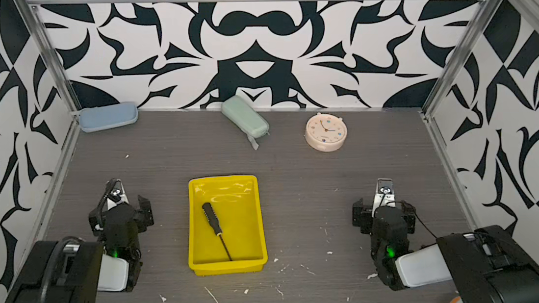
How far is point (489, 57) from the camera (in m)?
0.996
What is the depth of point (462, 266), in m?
0.503
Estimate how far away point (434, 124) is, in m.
1.266
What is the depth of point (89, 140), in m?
1.198
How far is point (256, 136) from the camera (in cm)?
114.2
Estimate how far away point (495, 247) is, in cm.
54.7
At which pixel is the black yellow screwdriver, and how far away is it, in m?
(210, 214), 0.962 m
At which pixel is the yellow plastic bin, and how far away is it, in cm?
(234, 201), 103.1 cm
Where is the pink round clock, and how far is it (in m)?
(324, 133), 1.143 m
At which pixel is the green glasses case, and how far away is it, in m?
(254, 127), 1.154 m
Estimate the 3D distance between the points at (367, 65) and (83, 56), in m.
0.868
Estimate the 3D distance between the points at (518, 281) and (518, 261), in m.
0.033
